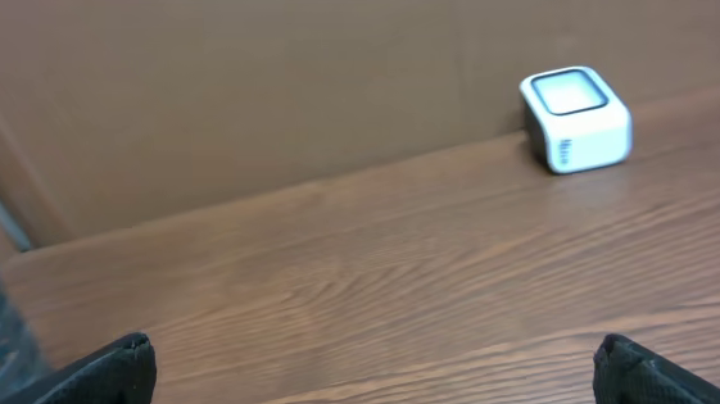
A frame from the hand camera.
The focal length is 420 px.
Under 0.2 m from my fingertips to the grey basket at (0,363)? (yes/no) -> no
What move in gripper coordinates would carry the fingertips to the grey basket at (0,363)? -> left 0.220 m; down 0.118 m; forward 0.110 m
